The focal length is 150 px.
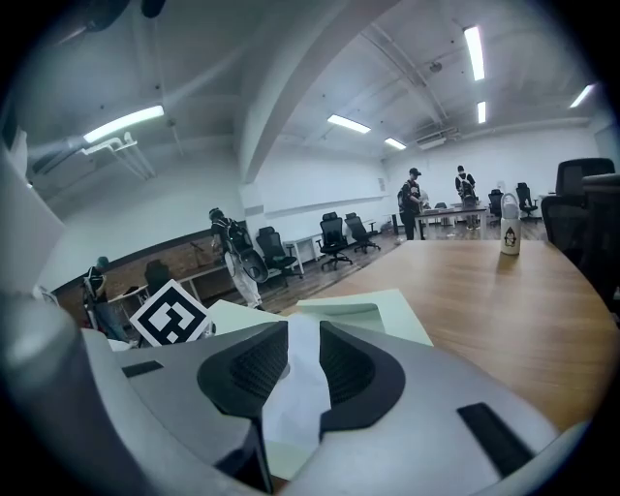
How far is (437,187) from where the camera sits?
3.760 meters

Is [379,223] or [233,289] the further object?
[379,223]

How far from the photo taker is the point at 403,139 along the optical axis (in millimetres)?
3816

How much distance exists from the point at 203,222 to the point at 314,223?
8.001 feet

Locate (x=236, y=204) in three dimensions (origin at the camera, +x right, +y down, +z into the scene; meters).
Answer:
(-1.416, -0.882, 2.699)

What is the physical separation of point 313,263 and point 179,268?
9.240ft

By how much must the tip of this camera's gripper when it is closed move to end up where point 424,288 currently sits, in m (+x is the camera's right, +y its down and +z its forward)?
(0.349, 0.062, 0.246)

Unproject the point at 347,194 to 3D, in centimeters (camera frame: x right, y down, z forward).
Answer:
(117.8, -162.3, 410.7)

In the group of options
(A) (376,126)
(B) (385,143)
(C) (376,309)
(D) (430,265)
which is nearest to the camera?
(C) (376,309)

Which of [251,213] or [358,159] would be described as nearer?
[251,213]

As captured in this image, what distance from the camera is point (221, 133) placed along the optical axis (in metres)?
2.089

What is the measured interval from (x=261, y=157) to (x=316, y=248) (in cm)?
239.1

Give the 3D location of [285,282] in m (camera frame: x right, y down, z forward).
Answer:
(-0.396, 0.596, 2.539)

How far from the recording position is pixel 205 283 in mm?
2515

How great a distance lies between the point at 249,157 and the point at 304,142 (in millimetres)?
2069

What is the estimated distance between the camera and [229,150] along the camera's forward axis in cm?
253.0

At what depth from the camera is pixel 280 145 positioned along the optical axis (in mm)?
3043

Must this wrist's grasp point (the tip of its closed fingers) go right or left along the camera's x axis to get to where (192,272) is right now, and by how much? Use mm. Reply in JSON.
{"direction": "left", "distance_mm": 1872}

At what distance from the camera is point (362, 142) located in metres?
3.894

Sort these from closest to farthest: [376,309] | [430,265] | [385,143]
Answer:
1. [376,309]
2. [430,265]
3. [385,143]

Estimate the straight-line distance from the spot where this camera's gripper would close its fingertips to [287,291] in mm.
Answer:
2374

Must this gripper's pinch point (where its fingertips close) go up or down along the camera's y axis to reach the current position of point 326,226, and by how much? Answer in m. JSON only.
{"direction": "up", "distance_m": 0.546}

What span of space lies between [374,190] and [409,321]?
552.1 centimetres

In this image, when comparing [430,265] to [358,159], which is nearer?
[430,265]

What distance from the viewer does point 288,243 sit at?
2.919 m

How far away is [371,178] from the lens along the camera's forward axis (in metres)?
4.686

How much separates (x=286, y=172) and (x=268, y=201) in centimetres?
85.2
